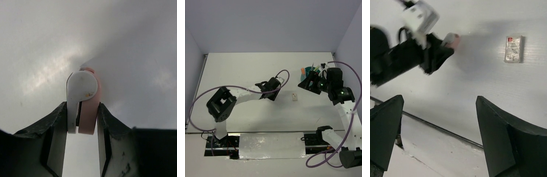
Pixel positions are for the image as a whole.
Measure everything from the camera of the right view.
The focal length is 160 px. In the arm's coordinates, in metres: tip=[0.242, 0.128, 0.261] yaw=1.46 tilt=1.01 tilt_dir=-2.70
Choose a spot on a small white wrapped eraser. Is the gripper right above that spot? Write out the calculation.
Small white wrapped eraser: pixel (513, 49)
Where the gripper would land: (517, 81)
Offset right in the image ≈ -0.006 m
Offset up in the image ≈ 0.066 m
Image right, in the arm's axes = (cos(yaw), sin(yaw)) = (cos(1.46), sin(1.46)) = (0.111, 0.994)
Image up, in the arm's axes = (-sin(yaw), cos(yaw)) = (-0.994, 0.111)
Move = offset right × image right + offset up × image up = -0.006 × (0.111, 0.994) + 0.066 × (-0.994, 0.111) = (-0.066, 0.001) m
Goal = tip + move = (0.242, 0.128) + (-0.066, 0.001) = (0.176, 0.129) m
Distance to move = √((-0.066)² + 0.001²) = 0.066 m
Lined up (within 0.02 m)? 0.066 ≥ 0.02, so no
